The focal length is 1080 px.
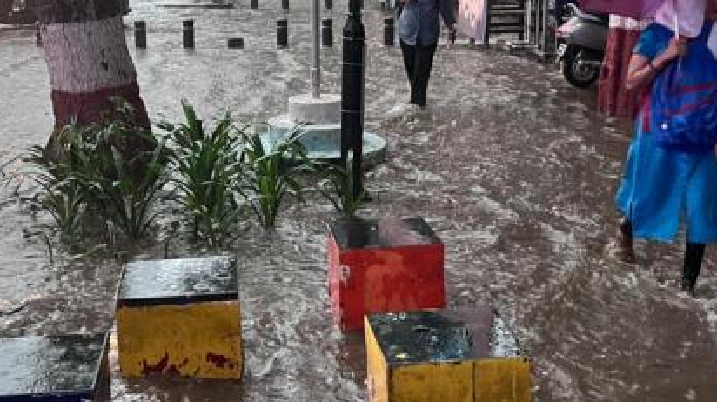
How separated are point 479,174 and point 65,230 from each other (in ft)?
11.0

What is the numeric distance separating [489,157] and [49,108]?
17.2ft

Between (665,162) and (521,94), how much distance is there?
21.9 ft

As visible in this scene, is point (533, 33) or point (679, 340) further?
point (533, 33)

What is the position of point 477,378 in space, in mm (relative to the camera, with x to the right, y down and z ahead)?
(437, 648, 3976)

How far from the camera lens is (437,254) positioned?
537 centimetres

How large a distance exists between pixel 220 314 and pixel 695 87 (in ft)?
8.64

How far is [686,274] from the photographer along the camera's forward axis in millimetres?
5909

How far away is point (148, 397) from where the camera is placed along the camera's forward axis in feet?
15.7

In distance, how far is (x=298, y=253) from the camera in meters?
6.81

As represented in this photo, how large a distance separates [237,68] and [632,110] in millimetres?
9736

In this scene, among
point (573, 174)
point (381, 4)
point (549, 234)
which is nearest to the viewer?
point (549, 234)

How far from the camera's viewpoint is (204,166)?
7.09 m

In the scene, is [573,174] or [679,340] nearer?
[679,340]

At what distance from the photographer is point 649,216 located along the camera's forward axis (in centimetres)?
575

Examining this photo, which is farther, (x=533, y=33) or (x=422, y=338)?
(x=533, y=33)

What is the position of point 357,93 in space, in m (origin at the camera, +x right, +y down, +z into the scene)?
(-0.01, -0.75, 7.42)

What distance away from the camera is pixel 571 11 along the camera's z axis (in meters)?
13.6

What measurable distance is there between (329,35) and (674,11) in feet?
38.8

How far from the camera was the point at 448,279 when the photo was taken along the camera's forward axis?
629 centimetres

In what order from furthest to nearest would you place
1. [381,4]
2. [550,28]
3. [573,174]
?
1. [381,4]
2. [550,28]
3. [573,174]

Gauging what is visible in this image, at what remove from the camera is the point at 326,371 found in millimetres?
5072

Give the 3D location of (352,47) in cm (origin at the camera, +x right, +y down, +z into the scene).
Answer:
(-4, -104, 730)
